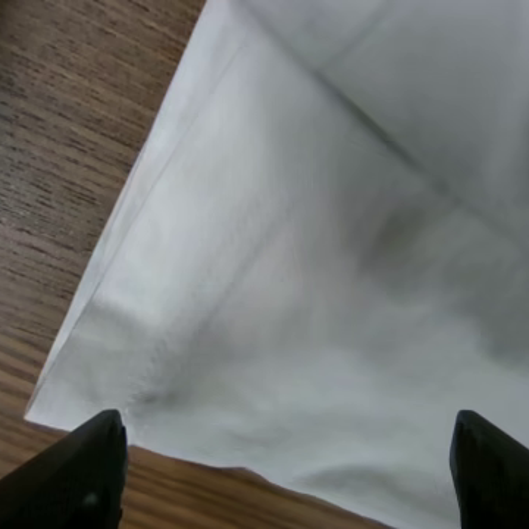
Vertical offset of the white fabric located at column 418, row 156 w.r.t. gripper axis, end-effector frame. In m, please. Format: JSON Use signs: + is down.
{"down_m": -0.050}
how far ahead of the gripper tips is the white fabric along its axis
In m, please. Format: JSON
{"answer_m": 0.026}
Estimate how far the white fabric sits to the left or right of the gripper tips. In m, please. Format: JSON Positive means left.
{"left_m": -0.026}
